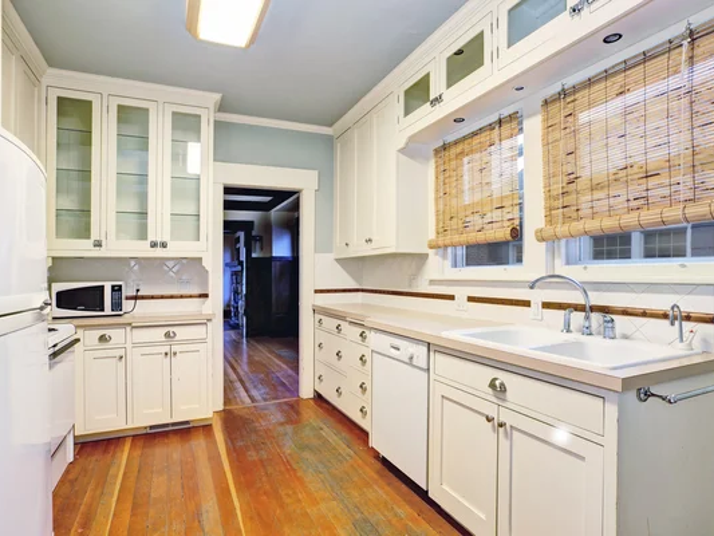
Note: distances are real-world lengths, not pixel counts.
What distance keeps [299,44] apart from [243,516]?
104 inches

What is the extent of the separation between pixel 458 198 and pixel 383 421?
1475 mm

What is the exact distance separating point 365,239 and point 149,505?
88.5 inches

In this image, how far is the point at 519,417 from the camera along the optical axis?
5.12 ft

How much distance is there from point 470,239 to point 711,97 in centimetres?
127

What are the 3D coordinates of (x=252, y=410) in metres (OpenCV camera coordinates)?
(-0.90, 1.22, 3.53)

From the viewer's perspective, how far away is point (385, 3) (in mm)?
2159

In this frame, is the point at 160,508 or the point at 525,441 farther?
the point at 160,508

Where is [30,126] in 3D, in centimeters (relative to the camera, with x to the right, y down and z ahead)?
(-212, -92, 262)

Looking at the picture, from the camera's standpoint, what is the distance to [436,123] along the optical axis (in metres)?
2.56

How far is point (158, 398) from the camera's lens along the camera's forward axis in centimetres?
302

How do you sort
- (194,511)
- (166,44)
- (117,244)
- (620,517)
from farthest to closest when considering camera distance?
(117,244) > (166,44) > (194,511) > (620,517)

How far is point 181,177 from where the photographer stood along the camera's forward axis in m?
3.25

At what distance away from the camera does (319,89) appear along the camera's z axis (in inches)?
125

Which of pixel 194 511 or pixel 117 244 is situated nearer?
pixel 194 511

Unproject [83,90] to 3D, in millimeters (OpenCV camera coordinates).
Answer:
(-1983, -1287, 2948)

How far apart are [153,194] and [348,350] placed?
190cm

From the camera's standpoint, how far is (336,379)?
11.1 ft

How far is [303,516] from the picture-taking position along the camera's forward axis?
6.67ft

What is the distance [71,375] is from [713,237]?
322 cm

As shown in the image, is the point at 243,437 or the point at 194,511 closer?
the point at 194,511

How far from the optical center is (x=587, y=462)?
131 centimetres

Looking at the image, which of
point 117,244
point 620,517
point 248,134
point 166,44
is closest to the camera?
point 620,517
